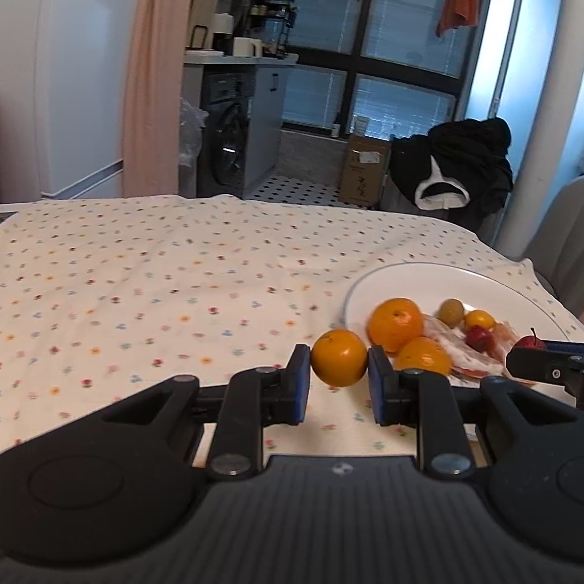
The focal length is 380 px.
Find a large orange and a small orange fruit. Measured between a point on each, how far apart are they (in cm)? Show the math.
Large orange: at (396, 320), depth ~ 27.5 cm
Small orange fruit: at (337, 352), depth ~ 14.2 cm
Gap across the image ~ 4.3 cm
Depth gap = 27.5 - 14.2 = 13.3 cm
Straight-line distance = sqrt(gap across the image**2 + depth gap**2) = sqrt(4.3**2 + 13.3**2) = 14.0 cm
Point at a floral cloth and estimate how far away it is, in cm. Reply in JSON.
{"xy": [80, 305], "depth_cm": 26.4}
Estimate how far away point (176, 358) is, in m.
0.250
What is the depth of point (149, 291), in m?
0.303
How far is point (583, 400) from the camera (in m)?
0.135
